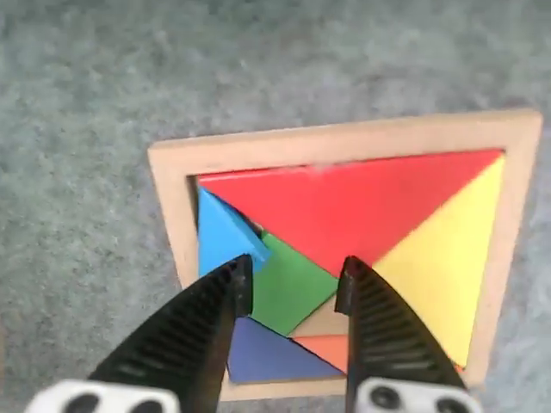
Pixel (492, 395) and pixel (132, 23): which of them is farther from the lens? Pixel (492, 395)
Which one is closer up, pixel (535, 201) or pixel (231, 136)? Pixel (231, 136)
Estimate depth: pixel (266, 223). 143 millimetres
